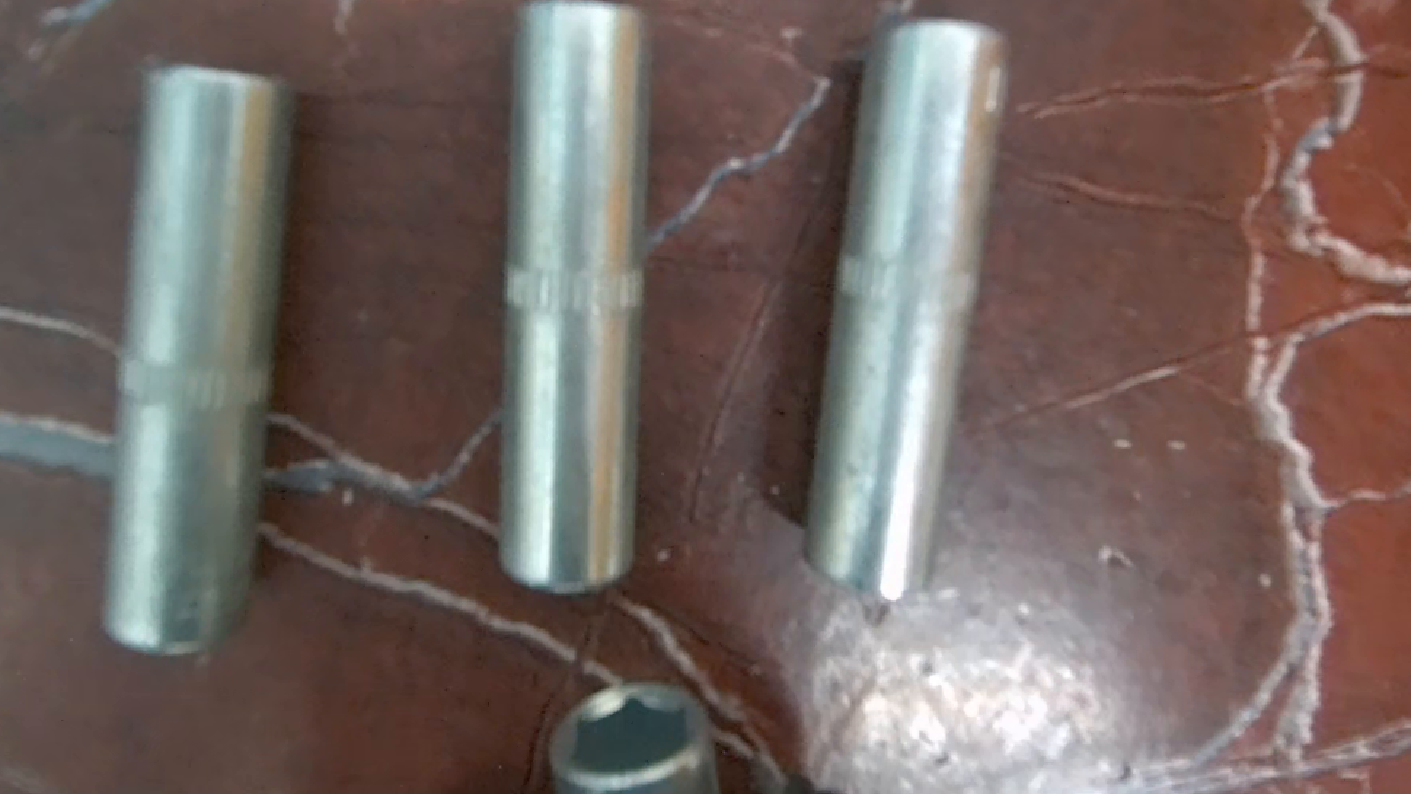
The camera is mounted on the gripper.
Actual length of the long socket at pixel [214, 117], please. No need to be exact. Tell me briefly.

The overall length of the long socket at pixel [214, 117] works out to 5 centimeters.

